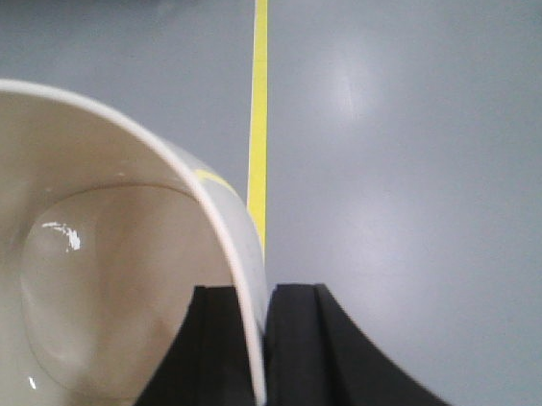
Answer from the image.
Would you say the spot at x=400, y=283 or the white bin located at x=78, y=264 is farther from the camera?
spot at x=400, y=283
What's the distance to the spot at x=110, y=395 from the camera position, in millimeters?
213
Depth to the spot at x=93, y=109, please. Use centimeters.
13.9
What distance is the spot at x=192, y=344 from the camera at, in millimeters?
96
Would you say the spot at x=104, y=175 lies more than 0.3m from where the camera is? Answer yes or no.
no
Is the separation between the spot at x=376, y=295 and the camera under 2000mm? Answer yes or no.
yes
